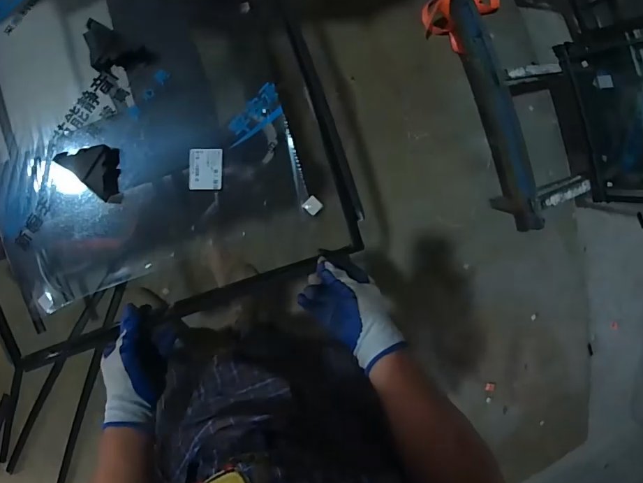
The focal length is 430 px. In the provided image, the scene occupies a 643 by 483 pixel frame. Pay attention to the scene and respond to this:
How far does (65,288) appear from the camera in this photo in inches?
35.20

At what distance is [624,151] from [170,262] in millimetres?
1653

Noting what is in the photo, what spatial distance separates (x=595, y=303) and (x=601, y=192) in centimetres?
69.7

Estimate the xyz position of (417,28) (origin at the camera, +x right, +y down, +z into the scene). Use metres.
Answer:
(0.341, -0.744, 1.345)

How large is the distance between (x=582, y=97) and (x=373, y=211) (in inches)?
32.85

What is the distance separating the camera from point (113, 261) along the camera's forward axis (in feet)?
3.618

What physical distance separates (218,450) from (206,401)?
0.115 metres

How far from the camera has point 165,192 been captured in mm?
1073

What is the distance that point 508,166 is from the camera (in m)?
1.234

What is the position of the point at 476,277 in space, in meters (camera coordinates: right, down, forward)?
(0.533, 0.112, 1.413)

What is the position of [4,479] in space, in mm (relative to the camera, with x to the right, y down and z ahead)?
(-1185, 861, 1098)

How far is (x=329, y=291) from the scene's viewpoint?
553 mm

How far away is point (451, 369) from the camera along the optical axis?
142.1 centimetres

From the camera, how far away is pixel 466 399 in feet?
4.740

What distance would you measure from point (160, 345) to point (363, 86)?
1054 mm

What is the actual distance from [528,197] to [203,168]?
1.025 meters

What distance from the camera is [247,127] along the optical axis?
1.719ft

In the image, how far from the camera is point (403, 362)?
489 mm
